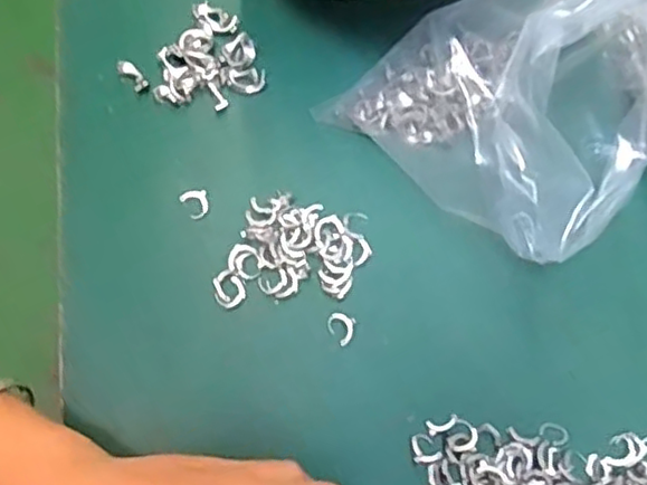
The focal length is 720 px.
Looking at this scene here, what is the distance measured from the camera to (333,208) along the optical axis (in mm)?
346

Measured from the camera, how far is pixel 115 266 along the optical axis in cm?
33.2

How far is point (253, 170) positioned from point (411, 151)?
77 millimetres

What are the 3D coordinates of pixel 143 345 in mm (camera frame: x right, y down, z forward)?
(-83, 48, 325)

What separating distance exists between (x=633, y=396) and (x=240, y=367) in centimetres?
17.8

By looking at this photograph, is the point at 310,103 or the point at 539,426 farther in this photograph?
the point at 310,103

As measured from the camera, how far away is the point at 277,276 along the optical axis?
336 mm

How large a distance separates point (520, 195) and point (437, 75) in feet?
0.252

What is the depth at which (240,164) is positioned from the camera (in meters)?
0.352

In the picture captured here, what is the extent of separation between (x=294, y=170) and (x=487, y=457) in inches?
6.25

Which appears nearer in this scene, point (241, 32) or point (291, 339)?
point (291, 339)

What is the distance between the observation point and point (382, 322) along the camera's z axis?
332 mm

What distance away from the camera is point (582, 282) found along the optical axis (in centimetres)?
34.6

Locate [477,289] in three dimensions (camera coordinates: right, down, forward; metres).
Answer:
(0.071, 0.022, 0.339)

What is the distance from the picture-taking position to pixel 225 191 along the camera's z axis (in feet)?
1.142

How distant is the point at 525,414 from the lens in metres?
0.325

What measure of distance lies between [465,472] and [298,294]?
0.352ft

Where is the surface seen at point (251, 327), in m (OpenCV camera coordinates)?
(-0.033, 0.040, 0.330)

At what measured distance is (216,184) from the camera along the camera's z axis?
0.349 metres

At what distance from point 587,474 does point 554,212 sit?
116 mm

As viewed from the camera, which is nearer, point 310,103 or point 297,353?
point 297,353
